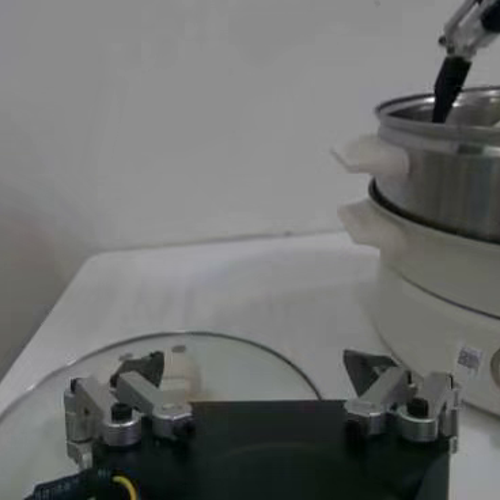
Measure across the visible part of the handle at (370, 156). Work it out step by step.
Physical size ≈ 5.8 cm
Endpoints: (333, 156), (406, 156)
Size in pixels = 406 - 333 = 73 px
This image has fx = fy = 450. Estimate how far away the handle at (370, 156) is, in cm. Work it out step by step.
Depth = focal length * physical size / size in pixels = 450 * 5.8 / 73 = 35.8 cm
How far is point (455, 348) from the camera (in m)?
0.329
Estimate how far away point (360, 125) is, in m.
0.656
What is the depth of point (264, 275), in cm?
60.5
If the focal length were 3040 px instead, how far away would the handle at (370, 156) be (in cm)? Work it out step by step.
Depth = focal length * physical size / size in pixels = 3040 * 5.8 / 73 = 241.5 cm
